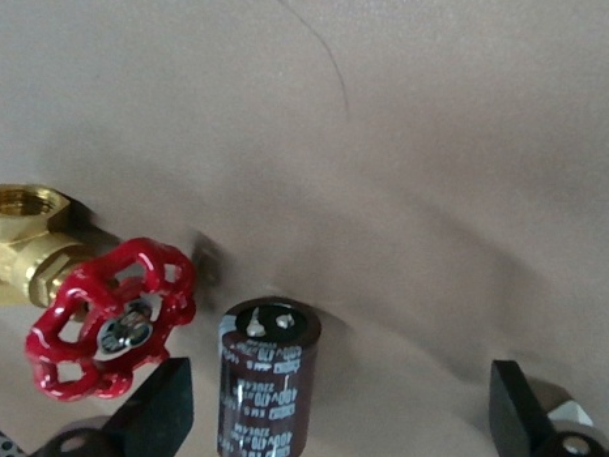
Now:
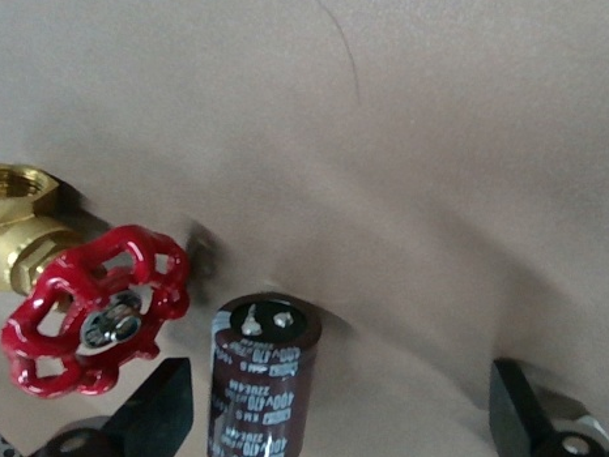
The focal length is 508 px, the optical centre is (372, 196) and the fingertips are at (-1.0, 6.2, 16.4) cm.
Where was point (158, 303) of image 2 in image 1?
[167, 310]
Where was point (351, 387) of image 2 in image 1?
[351, 382]
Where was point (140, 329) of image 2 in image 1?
[151, 335]
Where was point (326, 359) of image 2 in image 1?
[326, 357]
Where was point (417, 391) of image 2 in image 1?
[413, 384]
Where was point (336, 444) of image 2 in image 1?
[339, 437]
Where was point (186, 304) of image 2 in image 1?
[193, 310]
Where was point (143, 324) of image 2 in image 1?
[154, 330]
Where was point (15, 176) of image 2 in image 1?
[28, 196]
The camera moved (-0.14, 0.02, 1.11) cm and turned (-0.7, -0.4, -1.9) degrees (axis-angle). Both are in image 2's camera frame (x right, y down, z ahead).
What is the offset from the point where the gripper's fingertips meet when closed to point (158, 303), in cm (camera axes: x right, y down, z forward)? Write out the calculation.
Match in image 1: (167, 310)
Lens distortion: small
Without the rotation = (167, 310) rotated by (0.7, 0.4, 1.9) degrees = (168, 296)
Shift in x = 168 - 158 = 10 px
Pixels from centre = 168 - 372 = -204 px
Depth = (focal length * move right - pixels from centre * move ahead) / shift = (508 * (-0.14) - (-204) * 1.11) / 10 = (-71.12 - (-226.44)) / 10 = 155.32 / 10 = 15.5 cm
Right of the camera = (x - centre x) * depth / focal length = (158 - 372) * 15.5 / 508 = -6.5 cm
Down from the camera = (y - centre y) * depth / focal length = (303 - 196) * 15.5 / 508 = 3.3 cm
From the fingertips = (right, down, depth) - fingertips = (-6.5, 3.3, 15.5) - (-1.0, 6.2, 16.4) = (-5.5, -2.9, -0.9) cm
Between the fingers? no
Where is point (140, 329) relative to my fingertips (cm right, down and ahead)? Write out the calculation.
Match in image 1: (151, 335)
Lens distortion: small
Without the rotation = (151, 335) rotated by (0.7, 0.4, 1.9) degrees = (152, 321)
Shift in x = 152 - 140 = 12 px
Pixels from centre = 152 - 372 = -220 px
Depth = (focal length * move right - pixels from centre * move ahead) / shift = (508 * (-0.14) - (-220) * 1.11) / 12 = (-71.12 - (-244.2)) / 12 = 173.08 / 12 = 14.4 cm
Right of the camera = (x - centre x) * depth / focal length = (140 - 372) * 14.4 / 508 = -6.6 cm
Down from the camera = (y - centre y) * depth / focal length = (329 - 196) * 14.4 / 508 = 3.8 cm
From the fingertips = (right, down, depth) - fingertips = (-6.6, 3.8, 14.4) - (-1.0, 6.2, 16.4) = (-5.6, -2.4, -2.0) cm
Between the fingers? no
